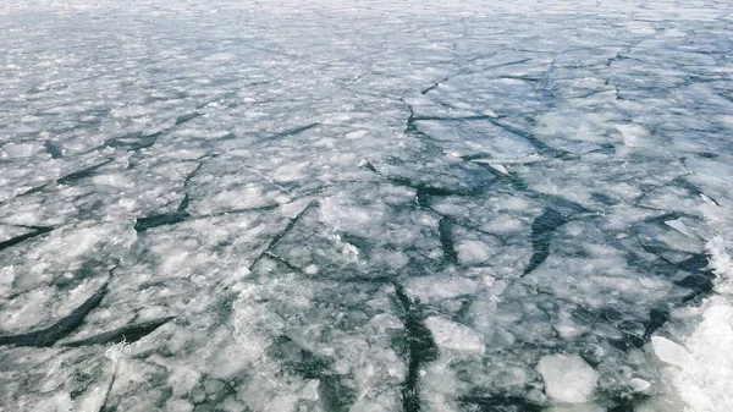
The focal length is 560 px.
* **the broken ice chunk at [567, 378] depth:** 4.2 m
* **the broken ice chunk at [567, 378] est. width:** 0.4 m
